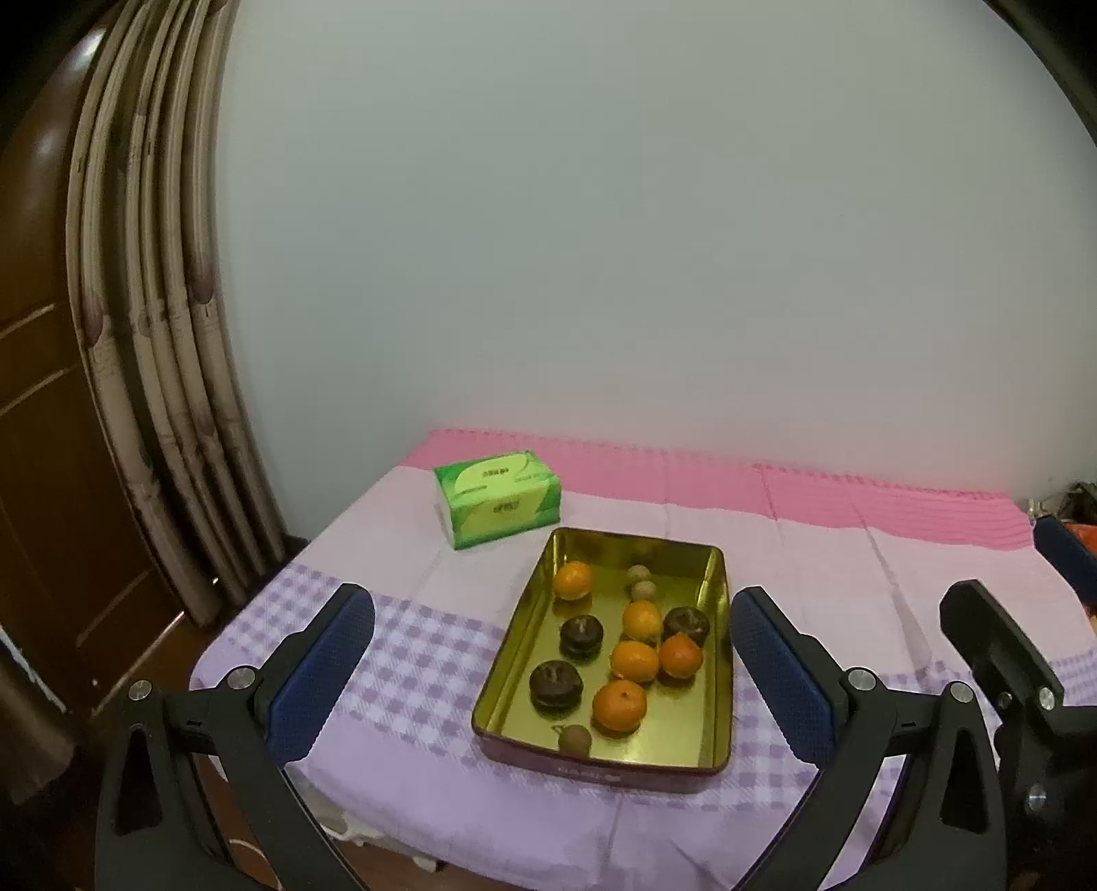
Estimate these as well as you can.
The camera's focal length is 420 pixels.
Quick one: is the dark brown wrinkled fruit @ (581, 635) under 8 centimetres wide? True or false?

true

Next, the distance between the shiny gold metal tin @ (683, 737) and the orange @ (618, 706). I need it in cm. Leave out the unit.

6.3

